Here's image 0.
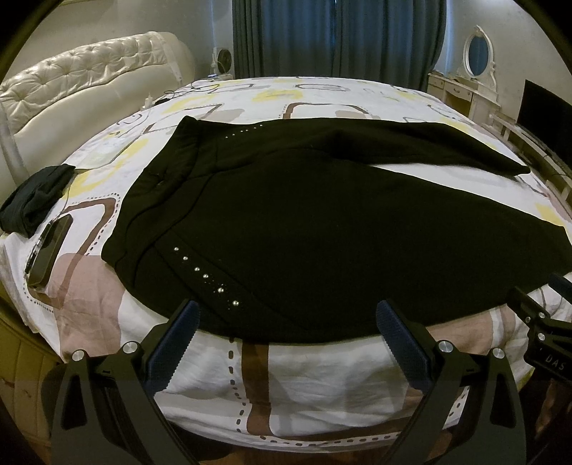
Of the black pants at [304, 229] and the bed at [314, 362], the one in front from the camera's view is the bed.
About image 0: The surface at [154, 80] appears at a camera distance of 88 cm.
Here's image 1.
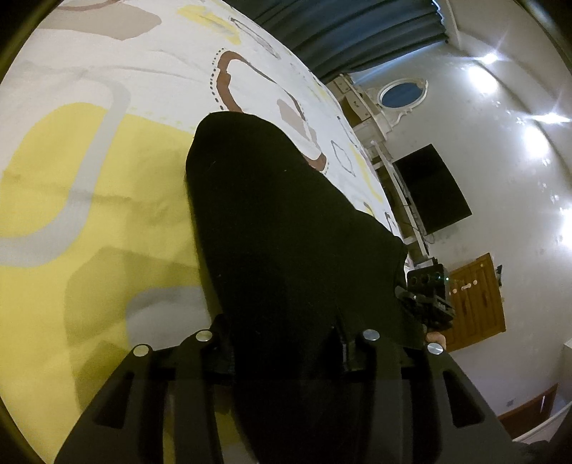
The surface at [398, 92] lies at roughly 232 cm from the camera.
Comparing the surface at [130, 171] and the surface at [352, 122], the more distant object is the surface at [352, 122].
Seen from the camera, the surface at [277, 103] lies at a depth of 37 cm.
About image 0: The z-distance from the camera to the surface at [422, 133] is 38 cm.
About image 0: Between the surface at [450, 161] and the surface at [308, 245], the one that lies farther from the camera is the surface at [450, 161].
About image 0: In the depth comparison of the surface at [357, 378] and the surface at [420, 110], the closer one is the surface at [357, 378].
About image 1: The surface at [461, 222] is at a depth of 165 cm.
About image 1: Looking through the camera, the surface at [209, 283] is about 13 cm away.
